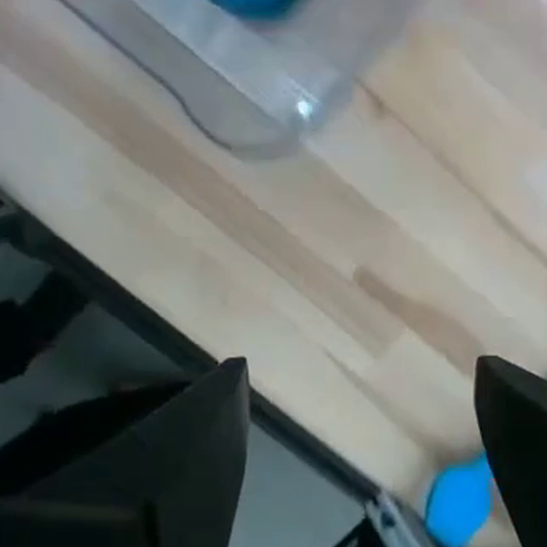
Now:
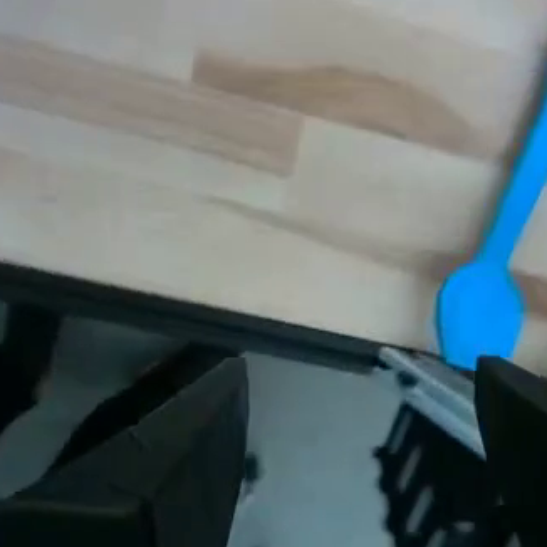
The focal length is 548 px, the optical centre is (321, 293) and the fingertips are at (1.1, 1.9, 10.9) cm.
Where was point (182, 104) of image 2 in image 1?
[338, 289]
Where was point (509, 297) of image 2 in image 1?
[484, 502]
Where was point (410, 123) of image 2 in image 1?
[464, 359]
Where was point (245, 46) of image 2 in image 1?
[393, 276]
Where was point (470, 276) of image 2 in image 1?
[464, 476]
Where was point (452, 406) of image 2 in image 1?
out of view
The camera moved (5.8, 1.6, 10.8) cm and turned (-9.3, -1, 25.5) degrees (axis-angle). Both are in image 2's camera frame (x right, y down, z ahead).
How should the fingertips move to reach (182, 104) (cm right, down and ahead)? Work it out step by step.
In image 1: (338, 289)
Lens distortion: small
With the camera's turn undone = (338, 289) rotated by (9.3, 1, -25.5) degrees = (324, 193)
Shift in x = 324 − 182 = 142 px
Pixels from centre = 324 − 321 = 3 px
Depth = (focal length × move right − pixels from centre × move ahead) / shift = (548 × 5.8 − 3 × 10.8) / 142 = (3178.4 − 32.4) / 142 = 3146 / 142 = 22.2 cm
Right of the camera = (x − centre x) × depth / focal length = (182 − 321) × 22.2 / 548 = -5.6 cm
Down from the camera = (y − centre y) × depth / focal length = (104 − 293) × 22.2 / 548 = -7.7 cm
From the fingertips = (right, down, depth) − fingertips = (-5.6, -7.7, 22.2) − (1.1, 1.9, 10.9) = (-6.7, -9.6, 11.3) cm
Between the fingers? no
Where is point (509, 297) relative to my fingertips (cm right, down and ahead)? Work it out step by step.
In image 1: (484, 502)
Lens distortion: small
With the camera's turn undone = (484, 502) rotated by (9.3, 1, -25.5) degrees = (541, 321)
Shift in x = 541 − 509 = 32 px
Pixels from centre = 541 − 321 = 220 px
Depth = (focal length × move right − pixels from centre × move ahead) / shift = (548 × 5.8 − 220 × 10.8) / 32 = (3178.4 − 2376) / 32 = 802.4 / 32 = 25.1 cm
Right of the camera = (x − centre x) × depth / focal length = (509 − 321) × 25.1 / 548 = 8.6 cm
Down from the camera = (y − centre y) × depth / focal length = (297 − 293) × 25.1 / 548 = 0.2 cm
From the fingertips = (right, down, depth) − fingertips = (8.6, 0.2, 25.1) − (1.1, 1.9, 10.9) = (7.5, -1.7, 14.2) cm
Between the fingers? no
